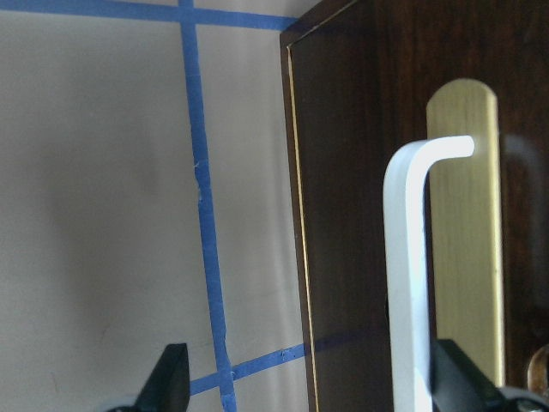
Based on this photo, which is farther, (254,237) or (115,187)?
(254,237)

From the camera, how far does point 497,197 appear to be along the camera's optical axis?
0.481 feet

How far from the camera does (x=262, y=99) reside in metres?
0.288

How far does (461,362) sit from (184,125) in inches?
8.38

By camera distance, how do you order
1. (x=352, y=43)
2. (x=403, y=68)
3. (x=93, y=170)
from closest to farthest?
(x=403, y=68)
(x=352, y=43)
(x=93, y=170)

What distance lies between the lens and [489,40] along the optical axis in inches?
5.80

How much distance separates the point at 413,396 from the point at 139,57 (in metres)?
0.235

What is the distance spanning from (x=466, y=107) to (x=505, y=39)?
2.6 cm

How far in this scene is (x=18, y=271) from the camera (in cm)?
23.2

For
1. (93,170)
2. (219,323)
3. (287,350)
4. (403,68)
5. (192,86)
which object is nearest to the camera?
(403,68)

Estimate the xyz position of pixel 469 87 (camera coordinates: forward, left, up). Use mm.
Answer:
(153, -72, 45)

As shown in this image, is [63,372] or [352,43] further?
[63,372]

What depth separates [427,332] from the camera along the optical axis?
0.141 m

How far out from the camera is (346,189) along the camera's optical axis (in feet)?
0.791

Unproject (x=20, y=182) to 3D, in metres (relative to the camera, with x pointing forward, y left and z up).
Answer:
(0.228, 0.149, 0.013)

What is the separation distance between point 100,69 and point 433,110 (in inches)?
7.55

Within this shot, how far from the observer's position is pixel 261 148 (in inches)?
11.45

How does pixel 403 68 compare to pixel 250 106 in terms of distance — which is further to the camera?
pixel 250 106

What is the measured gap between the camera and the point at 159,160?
10.28 inches

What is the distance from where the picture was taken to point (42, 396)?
0.244 metres

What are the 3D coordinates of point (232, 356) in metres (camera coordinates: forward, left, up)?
(0.296, 0.037, -0.112)

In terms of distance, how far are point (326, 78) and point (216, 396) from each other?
23.5cm

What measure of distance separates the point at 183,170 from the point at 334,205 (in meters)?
0.103
